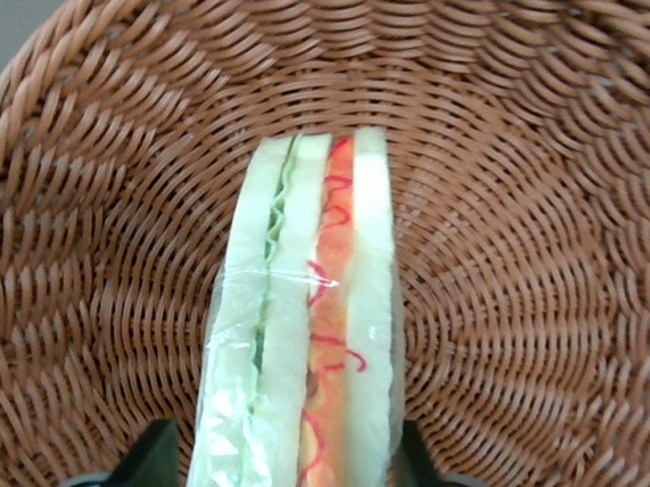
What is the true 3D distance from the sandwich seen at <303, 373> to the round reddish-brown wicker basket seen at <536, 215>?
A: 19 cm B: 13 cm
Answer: B
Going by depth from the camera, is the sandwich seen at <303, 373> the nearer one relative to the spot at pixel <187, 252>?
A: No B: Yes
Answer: B
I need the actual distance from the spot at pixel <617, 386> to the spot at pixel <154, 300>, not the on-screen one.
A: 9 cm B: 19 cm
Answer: B
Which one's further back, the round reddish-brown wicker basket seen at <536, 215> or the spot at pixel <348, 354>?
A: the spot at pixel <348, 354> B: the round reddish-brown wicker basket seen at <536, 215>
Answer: B
